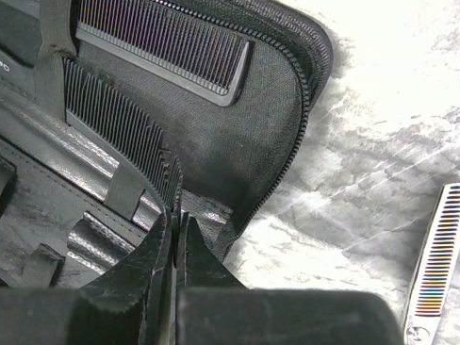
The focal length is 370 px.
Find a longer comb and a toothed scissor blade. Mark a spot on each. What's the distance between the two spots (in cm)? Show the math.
Longer comb: at (156, 39), depth ≈ 14.3 cm
Toothed scissor blade: at (436, 246), depth ≈ 13.3 cm
Difference in the image plane ≈ 12.9 cm
Depth difference = 14.3 − 13.3 = 1.0 cm
Distance = √(difference in the image plane² + depth difference²) = √(12.9² + 1.0²) = 12.9 cm
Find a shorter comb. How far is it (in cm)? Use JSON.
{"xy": [114, 118], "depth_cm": 16.8}
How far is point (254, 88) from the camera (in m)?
0.134
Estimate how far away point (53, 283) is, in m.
0.216
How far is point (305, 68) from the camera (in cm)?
12.4
